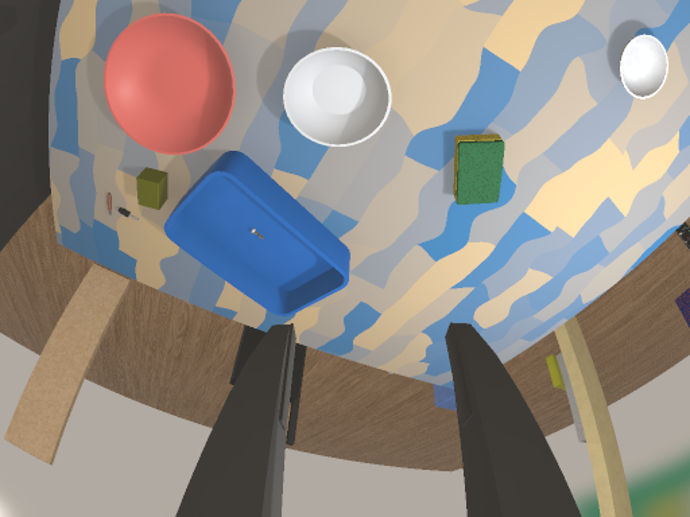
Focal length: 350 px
Are my finger tips less than 200mm off from the sponge at (x=477, y=168)? Yes or no?
Answer: no
Would a 600mm advance of the TCP along its approach vector fall short of the block at (x=151, y=187)? Yes or no?
Answer: no
What forward advance puts the fingertips level with the bin at (x=252, y=257)? Reply in plain English.
Answer: Roughly 322mm ahead of the tips.
